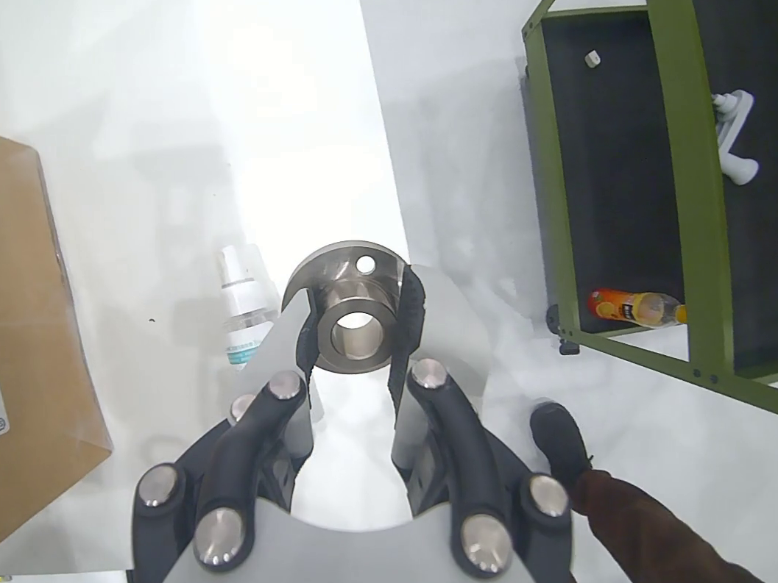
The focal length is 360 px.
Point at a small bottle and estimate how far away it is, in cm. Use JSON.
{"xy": [248, 309], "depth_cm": 22.8}
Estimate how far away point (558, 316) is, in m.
0.810
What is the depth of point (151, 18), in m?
0.231
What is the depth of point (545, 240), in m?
0.842
